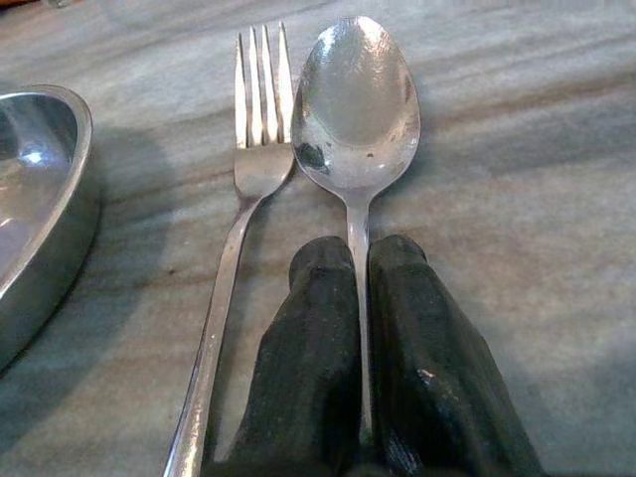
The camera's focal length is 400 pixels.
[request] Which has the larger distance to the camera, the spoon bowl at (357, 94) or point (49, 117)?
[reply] point (49, 117)
